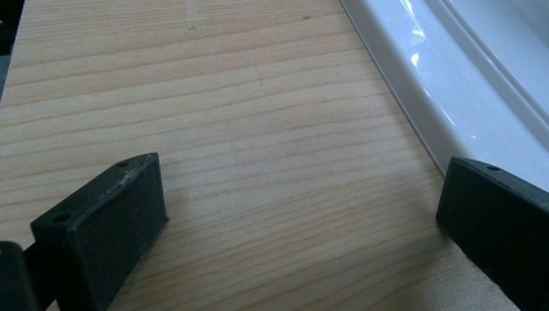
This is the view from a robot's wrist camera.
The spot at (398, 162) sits 11 centimetres from the camera.
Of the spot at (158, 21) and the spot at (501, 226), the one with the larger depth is the spot at (158, 21).
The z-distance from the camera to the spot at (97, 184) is 7 centimetres.
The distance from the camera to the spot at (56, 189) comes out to 10 centimetres.
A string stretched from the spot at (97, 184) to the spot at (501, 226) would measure 10 centimetres.
